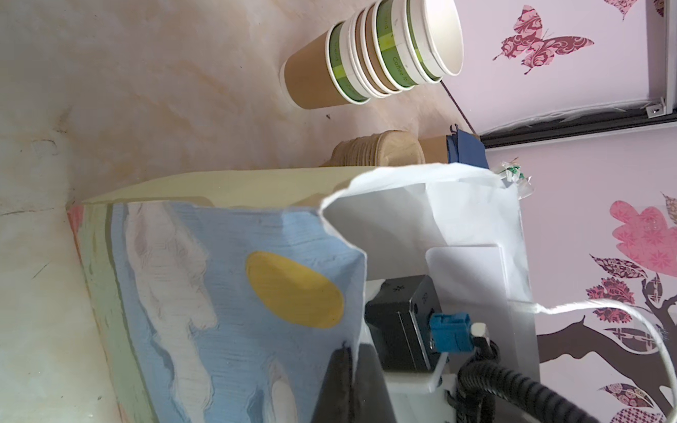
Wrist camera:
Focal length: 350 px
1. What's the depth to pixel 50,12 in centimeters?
24.4
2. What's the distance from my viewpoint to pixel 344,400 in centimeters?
7.6
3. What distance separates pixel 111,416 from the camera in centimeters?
27.8
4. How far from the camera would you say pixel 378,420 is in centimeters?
7.1
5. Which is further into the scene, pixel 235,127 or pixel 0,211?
pixel 235,127
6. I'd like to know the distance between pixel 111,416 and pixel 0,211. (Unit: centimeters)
15.7
